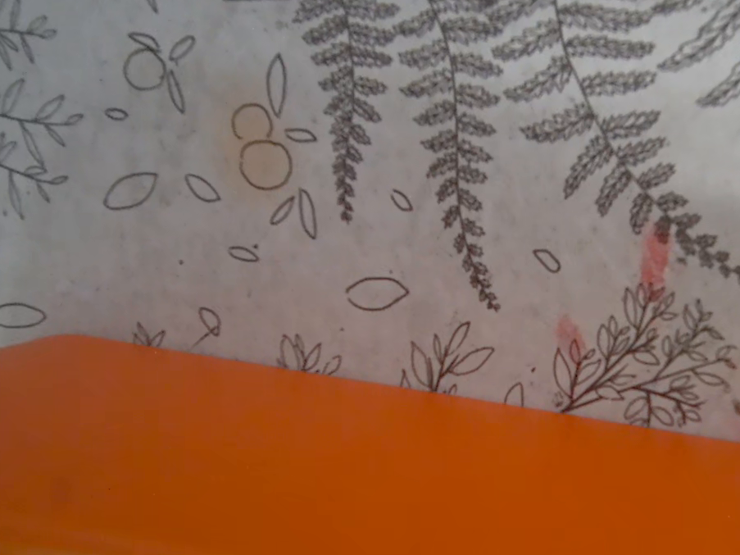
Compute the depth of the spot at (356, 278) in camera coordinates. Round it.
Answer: 10 cm, roughly.
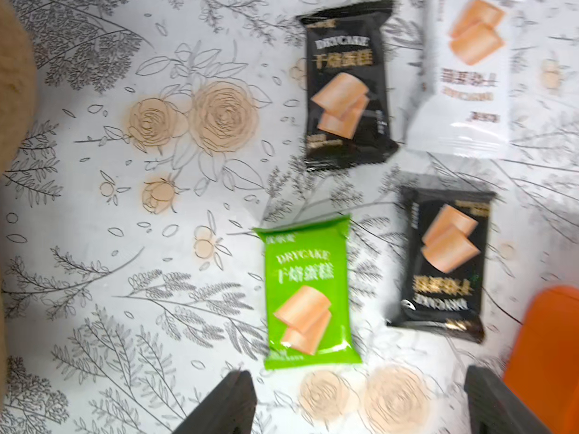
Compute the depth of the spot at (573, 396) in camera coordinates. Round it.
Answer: 11 cm, roughly.
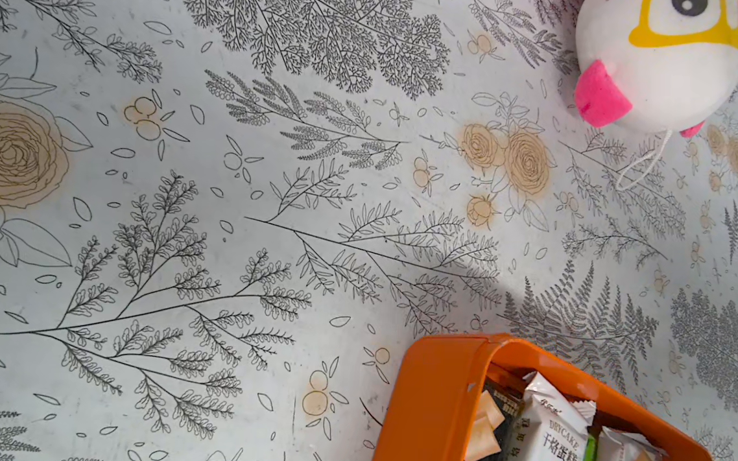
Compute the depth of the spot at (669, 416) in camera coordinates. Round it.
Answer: 33 cm, roughly.
